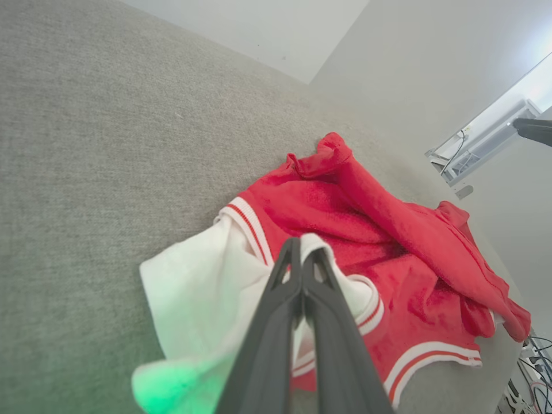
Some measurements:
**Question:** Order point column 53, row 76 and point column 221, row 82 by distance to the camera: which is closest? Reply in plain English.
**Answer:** Point column 53, row 76 is closer.

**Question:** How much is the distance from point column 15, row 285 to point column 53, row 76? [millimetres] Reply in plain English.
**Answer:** Looks like 126 millimetres.

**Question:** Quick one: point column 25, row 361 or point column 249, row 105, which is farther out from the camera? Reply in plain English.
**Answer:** It's point column 249, row 105.

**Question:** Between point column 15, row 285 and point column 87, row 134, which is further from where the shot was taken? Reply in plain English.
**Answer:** I'd go with point column 87, row 134.

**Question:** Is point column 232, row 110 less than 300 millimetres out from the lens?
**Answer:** yes

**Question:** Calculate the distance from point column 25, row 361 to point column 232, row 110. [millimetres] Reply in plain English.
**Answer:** Roughly 202 millimetres.

